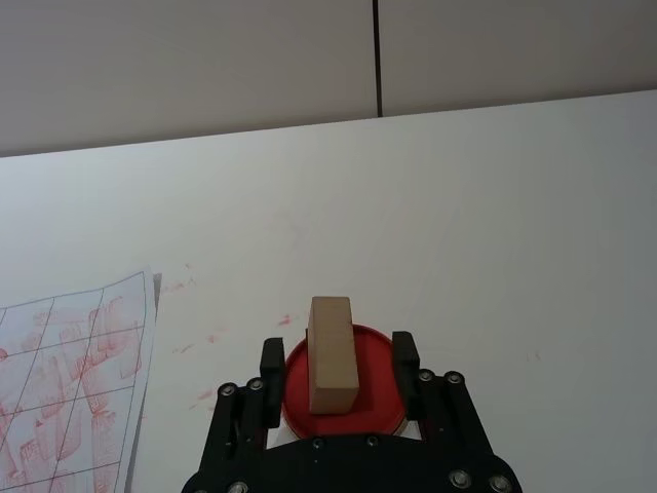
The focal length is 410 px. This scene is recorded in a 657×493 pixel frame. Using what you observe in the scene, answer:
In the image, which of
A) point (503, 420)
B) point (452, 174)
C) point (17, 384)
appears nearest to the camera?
point (503, 420)

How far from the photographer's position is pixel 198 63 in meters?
0.34

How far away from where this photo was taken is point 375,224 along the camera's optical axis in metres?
0.28

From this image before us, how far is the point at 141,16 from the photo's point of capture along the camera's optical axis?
1.044 feet

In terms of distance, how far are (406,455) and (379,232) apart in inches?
7.38

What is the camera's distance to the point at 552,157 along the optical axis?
302 millimetres

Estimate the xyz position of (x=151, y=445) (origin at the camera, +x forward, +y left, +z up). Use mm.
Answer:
(211, 92, -104)

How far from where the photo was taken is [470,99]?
0.35 metres

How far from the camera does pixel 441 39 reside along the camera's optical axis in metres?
0.32

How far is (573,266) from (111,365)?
0.945ft

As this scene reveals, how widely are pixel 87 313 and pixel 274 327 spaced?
0.13 metres

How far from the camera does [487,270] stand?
25.2 centimetres

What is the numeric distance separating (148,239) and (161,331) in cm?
8.0

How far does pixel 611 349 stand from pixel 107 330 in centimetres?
29.7

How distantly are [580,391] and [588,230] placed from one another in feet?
0.36

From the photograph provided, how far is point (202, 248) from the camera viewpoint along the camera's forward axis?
0.29 meters

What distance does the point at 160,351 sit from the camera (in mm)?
245

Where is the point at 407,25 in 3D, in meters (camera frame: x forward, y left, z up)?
(0.311, -0.062, 0.172)

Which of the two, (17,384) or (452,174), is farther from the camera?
(452,174)

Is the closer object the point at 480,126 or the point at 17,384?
the point at 17,384

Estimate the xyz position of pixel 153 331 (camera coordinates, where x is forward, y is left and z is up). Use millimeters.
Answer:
(254, 110, -53)

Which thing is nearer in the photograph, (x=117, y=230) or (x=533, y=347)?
(x=533, y=347)

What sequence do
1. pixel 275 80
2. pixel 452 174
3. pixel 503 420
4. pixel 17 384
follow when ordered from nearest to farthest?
1. pixel 503 420
2. pixel 17 384
3. pixel 452 174
4. pixel 275 80
